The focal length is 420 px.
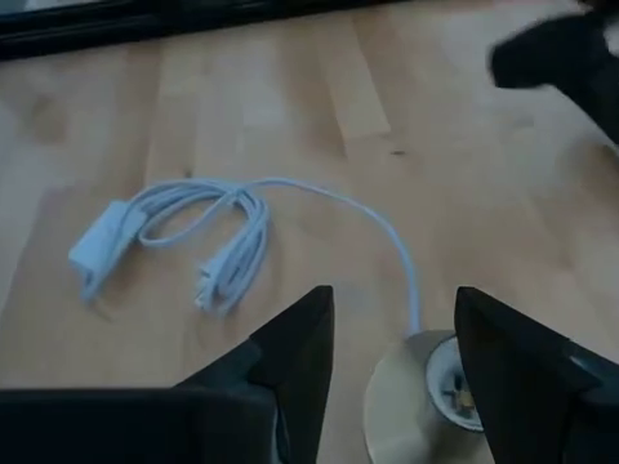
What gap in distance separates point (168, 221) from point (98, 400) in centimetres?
30.6

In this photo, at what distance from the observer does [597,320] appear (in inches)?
9.54

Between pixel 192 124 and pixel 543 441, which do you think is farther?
pixel 192 124

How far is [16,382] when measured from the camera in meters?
0.28

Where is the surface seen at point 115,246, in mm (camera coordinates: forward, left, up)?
(292, 127, -10)

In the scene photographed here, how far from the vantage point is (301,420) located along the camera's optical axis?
74 mm

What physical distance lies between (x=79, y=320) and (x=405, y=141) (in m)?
0.28

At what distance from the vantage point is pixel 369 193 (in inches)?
12.95

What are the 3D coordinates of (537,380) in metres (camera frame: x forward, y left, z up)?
(0.063, -0.036, -0.024)

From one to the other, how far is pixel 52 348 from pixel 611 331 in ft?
1.16

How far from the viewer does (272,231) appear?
0.32 meters

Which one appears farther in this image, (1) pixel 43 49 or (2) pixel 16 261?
(1) pixel 43 49

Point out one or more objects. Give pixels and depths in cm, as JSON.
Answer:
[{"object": "empty round grey socket", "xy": [435, 388], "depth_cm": 16.6}]

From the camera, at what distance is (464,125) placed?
1.185 feet

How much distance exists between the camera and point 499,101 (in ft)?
1.23

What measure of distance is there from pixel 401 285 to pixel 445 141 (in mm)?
148

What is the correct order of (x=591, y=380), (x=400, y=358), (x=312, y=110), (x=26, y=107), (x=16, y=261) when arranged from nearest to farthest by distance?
(x=591, y=380), (x=400, y=358), (x=16, y=261), (x=312, y=110), (x=26, y=107)

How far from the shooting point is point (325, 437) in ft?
0.75
